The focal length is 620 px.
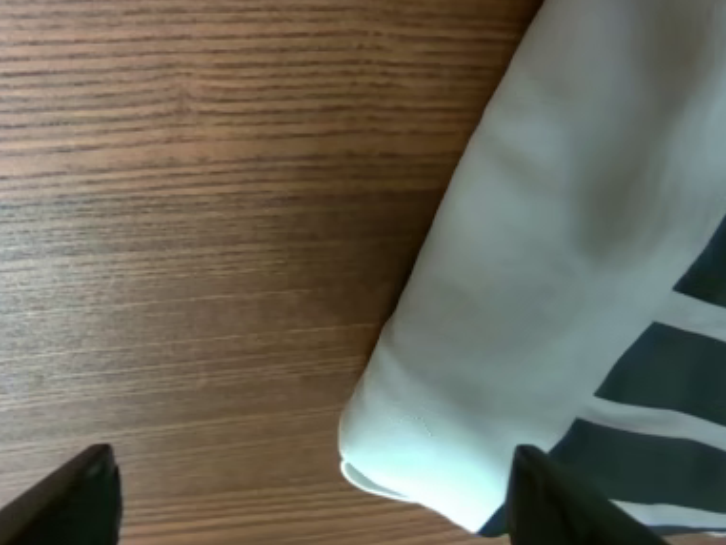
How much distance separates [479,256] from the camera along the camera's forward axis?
15.5cm

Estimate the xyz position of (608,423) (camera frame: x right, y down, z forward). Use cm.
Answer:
(6.2, 3.9, 16.3)

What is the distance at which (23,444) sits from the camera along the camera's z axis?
184 mm

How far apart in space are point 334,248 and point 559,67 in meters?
0.07

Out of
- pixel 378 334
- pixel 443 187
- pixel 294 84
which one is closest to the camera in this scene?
pixel 294 84

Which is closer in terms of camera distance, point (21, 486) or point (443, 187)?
point (443, 187)

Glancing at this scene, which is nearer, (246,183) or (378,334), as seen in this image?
(246,183)

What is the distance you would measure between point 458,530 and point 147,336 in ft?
0.56

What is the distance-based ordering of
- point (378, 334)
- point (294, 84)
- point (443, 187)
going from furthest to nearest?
point (378, 334), point (443, 187), point (294, 84)

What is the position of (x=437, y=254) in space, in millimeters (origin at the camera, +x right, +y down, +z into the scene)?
(19, -5, 160)

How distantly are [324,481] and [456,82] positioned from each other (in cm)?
15.0

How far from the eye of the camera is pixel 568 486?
0.08 m

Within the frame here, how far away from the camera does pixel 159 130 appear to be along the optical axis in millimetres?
137

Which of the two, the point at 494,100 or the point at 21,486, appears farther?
the point at 21,486

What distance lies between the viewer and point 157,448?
0.648 feet

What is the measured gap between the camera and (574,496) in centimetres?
7.8

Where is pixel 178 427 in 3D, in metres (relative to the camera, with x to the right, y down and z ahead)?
(-0.059, 0.049, 0.195)

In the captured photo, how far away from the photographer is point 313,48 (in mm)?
136

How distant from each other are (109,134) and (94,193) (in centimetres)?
1.6

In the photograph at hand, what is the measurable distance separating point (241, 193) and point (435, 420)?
76 mm

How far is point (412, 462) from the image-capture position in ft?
0.55

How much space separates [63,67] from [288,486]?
16.1cm

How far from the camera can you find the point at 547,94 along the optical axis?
0.14 meters
